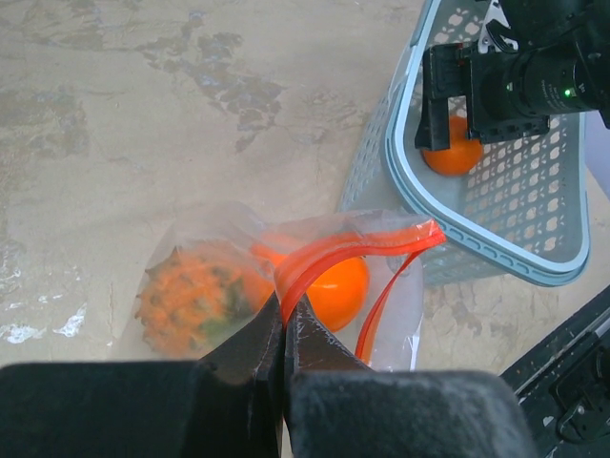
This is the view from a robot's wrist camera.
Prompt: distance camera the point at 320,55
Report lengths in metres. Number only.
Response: 0.510

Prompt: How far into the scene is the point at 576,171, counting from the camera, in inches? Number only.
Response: 13.4

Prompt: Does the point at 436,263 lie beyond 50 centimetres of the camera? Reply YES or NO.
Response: NO.

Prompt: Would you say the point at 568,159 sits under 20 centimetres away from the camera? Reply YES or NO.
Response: NO.

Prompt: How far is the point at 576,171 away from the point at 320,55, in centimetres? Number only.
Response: 34.3

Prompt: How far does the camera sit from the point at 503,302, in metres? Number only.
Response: 0.474

